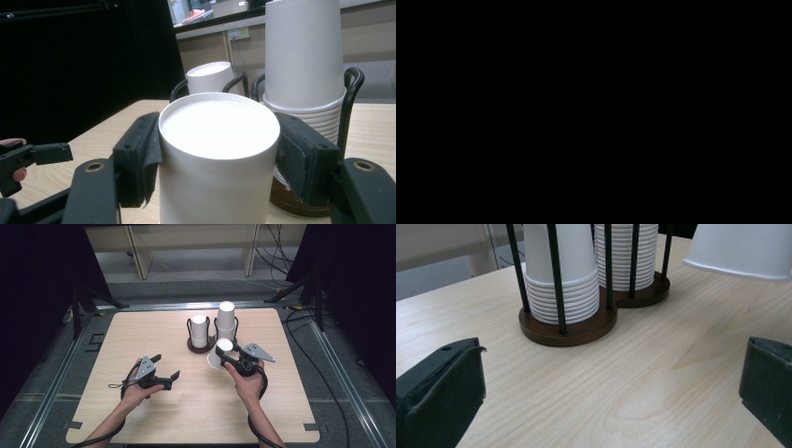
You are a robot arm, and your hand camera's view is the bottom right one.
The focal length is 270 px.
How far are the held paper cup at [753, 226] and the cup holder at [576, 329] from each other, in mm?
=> 162 millimetres
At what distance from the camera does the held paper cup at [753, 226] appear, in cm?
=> 17.3 centimetres
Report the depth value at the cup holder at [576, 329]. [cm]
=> 25.5 centimetres
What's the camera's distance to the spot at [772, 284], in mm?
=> 350 millimetres
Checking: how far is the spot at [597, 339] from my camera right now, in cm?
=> 25.9 centimetres
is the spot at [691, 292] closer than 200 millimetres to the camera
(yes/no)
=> no
